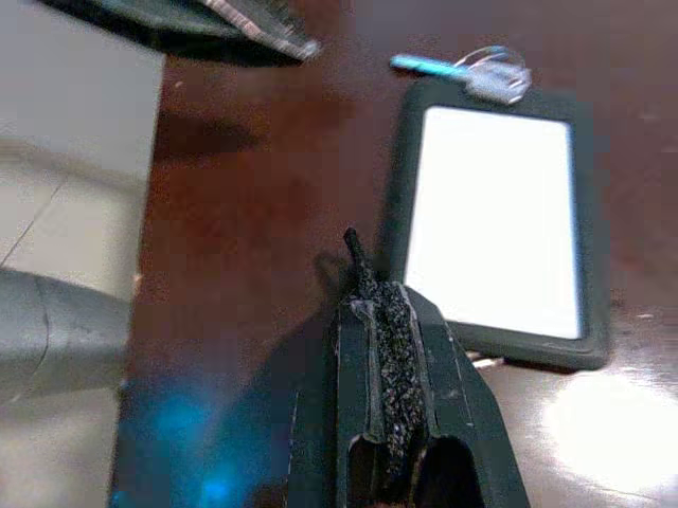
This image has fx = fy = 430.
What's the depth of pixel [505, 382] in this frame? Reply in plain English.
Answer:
The depth of pixel [505, 382] is 11.0 cm.
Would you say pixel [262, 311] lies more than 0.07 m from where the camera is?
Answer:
Yes
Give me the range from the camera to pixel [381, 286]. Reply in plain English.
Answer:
In this image, the depth of pixel [381, 286] is roughly 9.9 cm.
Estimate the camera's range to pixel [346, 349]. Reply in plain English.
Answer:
Pixel [346, 349] lies at roughly 7.8 cm from the camera.
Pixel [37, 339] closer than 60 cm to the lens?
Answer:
Yes
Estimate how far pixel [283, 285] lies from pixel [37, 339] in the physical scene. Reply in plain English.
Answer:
Between pixel [37, 339] and pixel [283, 285], the distance is 25.3 cm.
